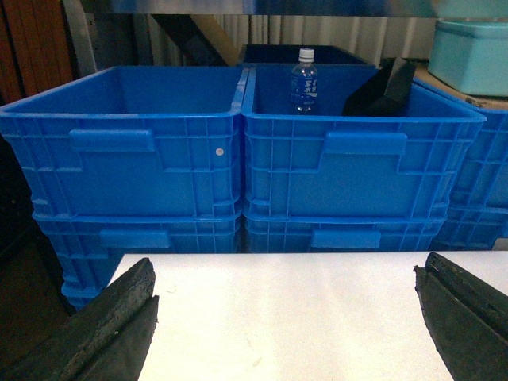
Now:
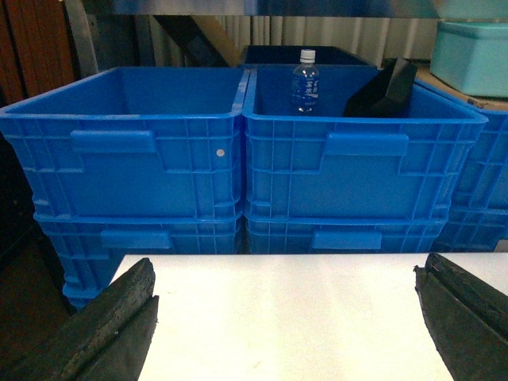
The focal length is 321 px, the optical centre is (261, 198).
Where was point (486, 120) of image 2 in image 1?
[485, 119]
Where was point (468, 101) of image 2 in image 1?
[466, 100]
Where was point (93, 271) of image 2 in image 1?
[92, 270]
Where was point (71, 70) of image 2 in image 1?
[70, 69]
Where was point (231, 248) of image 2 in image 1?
[230, 247]
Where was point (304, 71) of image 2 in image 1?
[303, 71]
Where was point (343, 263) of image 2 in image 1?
[342, 262]
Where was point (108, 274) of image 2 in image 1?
[107, 273]
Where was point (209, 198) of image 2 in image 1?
[208, 197]
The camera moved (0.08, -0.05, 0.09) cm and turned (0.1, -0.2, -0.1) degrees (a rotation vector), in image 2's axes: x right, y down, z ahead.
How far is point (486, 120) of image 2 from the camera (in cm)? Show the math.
In image 1: (485, 119)
Lens distortion: small
Without the rotation = (485, 119) rotated by (-0.1, 0.2, 0.1) degrees = (487, 120)
Parallax in x = 487 − 486 = 1 px, too small to triangulate
Depth ≈ 40.6 cm
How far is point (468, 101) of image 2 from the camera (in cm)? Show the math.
In image 1: (466, 100)
Lens distortion: small
Without the rotation = (466, 100) rotated by (-0.1, 0.2, 0.1) degrees = (468, 101)
Parallax in x = 468 − 468 = 0 px, too small to triangulate
Depth ≈ 48.9 cm
